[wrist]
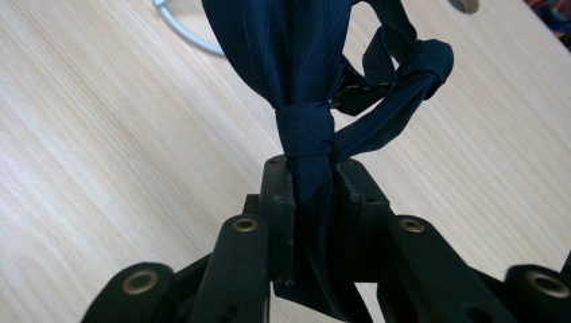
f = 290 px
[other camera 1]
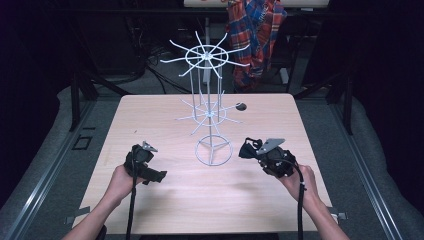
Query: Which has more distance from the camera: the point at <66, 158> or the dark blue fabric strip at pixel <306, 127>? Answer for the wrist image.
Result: point at <66, 158>
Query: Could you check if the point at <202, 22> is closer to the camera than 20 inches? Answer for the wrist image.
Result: yes
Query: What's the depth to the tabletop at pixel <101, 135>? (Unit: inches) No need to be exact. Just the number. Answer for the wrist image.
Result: 7
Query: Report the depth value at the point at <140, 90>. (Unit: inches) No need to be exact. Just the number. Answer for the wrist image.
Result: 8
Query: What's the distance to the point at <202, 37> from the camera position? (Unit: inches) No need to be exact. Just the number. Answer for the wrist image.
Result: 9
